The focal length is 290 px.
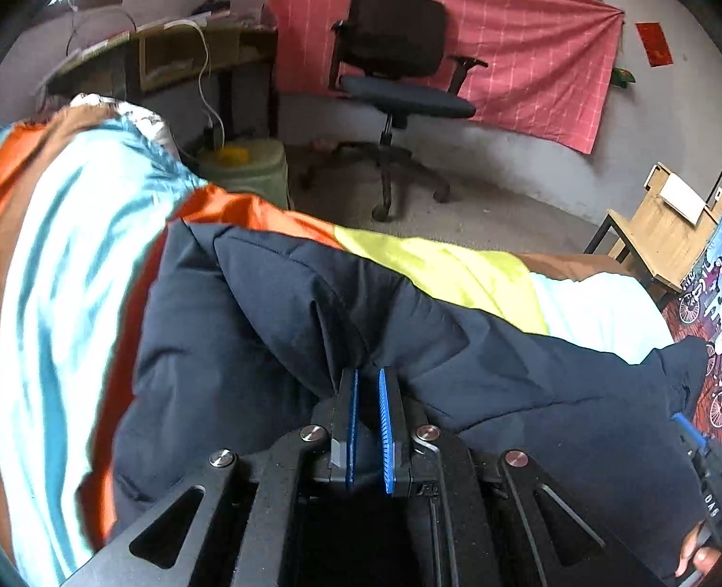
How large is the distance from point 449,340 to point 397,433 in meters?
0.068

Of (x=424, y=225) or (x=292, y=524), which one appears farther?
(x=424, y=225)

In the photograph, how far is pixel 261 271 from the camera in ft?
0.433

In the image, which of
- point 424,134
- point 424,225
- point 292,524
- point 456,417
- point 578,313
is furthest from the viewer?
point 424,134

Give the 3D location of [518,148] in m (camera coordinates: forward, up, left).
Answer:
(1.315, 0.826, -0.877)

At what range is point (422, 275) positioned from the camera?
0.239 metres

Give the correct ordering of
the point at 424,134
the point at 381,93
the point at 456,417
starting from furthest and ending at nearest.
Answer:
1. the point at 424,134
2. the point at 381,93
3. the point at 456,417

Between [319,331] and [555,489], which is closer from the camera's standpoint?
[555,489]

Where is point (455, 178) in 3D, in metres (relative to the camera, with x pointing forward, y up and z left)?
(1.469, 0.646, -0.523)

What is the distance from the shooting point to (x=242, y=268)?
0.135 meters

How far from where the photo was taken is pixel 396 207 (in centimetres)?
116.8

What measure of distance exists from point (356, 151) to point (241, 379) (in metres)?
1.281

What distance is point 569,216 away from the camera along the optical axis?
4.924 ft

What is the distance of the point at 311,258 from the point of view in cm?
13.8

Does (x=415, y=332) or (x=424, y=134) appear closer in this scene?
(x=415, y=332)

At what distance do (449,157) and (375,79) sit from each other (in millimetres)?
699

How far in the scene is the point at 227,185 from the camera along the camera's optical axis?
1.945ft

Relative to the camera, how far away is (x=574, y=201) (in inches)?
57.74

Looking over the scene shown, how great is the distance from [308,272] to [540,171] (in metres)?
1.811

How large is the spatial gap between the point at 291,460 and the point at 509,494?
0.054 m

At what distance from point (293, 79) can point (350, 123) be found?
0.384 metres

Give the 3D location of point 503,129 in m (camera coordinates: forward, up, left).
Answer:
(1.257, 0.894, -0.760)

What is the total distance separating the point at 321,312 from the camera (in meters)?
0.119
